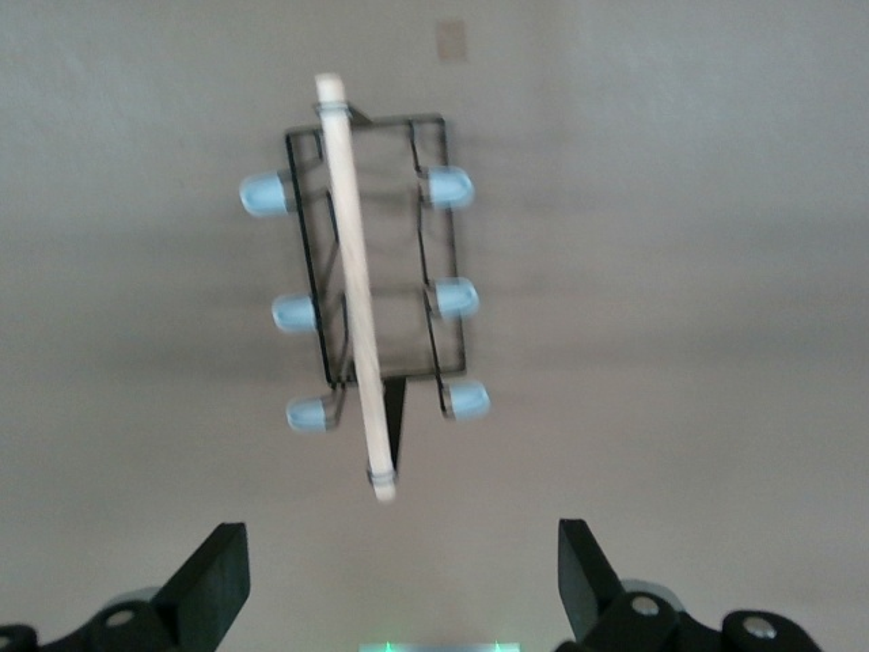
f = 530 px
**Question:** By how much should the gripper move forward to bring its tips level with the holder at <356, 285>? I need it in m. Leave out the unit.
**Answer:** 0.127

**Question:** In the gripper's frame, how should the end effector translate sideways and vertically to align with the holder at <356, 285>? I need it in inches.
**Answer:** left: 1.4, up: 3.0

